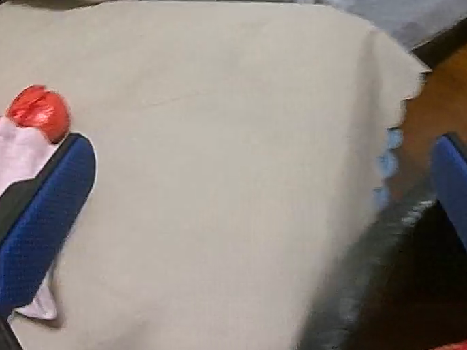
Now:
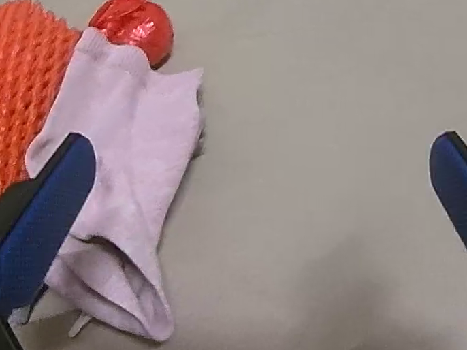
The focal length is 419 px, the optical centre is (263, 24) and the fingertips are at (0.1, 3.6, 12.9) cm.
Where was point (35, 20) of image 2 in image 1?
out of view
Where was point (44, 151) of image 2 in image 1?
out of view
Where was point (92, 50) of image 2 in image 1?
[5, 133]
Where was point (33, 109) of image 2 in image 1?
out of view
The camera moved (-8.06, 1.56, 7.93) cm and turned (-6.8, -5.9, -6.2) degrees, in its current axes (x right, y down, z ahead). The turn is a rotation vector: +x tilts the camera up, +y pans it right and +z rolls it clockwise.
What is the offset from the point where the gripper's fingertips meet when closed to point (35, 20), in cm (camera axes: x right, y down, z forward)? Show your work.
Same point in image 1: out of view, so can't triangulate
Depth ≈ 19.8 cm
Right of the camera ≈ -12.1 cm
Down from the camera ≈ -0.2 cm
Offset = (right, down, depth) − fingertips = (-12.1, -0.2, 19.8) − (0.1, 3.6, 12.9) = (-12.2, -3.8, 6.9) cm
If I closed now, would that point be between the fingertips? no
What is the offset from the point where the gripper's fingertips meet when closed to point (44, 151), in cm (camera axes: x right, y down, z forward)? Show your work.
Same point in image 1: out of view, so can't triangulate
Depth ≈ 16.7 cm
Right of the camera ≈ -10.1 cm
Down from the camera ≈ 5.8 cm
Offset = (right, down, depth) − fingertips = (-10.1, 5.8, 16.7) − (0.1, 3.6, 12.9) = (-10.2, 2.2, 3.8) cm
If I closed now, would that point be between the fingertips? no
